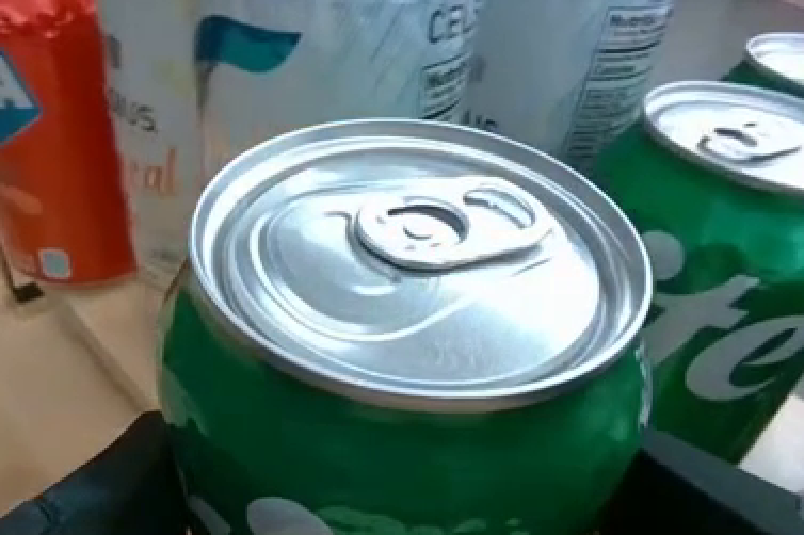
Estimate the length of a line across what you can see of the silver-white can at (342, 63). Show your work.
Actual span: about 5.0 cm
Opposite edges: (197, 63), (468, 63)
Span in the image = 468 - 197 = 271 px
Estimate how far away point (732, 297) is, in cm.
14.1
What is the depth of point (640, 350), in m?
0.088
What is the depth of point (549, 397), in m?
0.071
